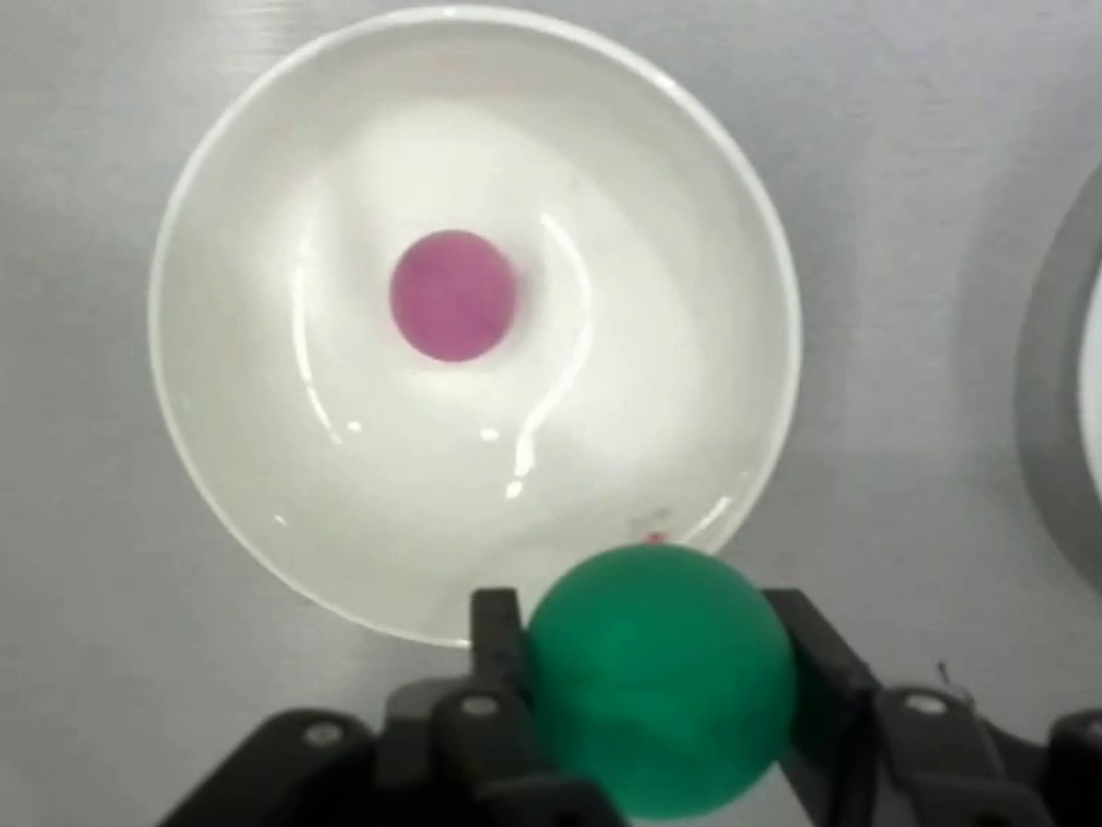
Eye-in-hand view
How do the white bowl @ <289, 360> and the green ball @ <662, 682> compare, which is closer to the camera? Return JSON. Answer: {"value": "green ball"}
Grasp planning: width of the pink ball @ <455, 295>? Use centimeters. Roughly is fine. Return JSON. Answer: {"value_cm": 4}
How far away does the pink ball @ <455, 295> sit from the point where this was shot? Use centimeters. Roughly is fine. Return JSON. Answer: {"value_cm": 31}
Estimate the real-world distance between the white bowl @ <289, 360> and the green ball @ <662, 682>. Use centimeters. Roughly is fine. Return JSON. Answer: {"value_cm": 22}
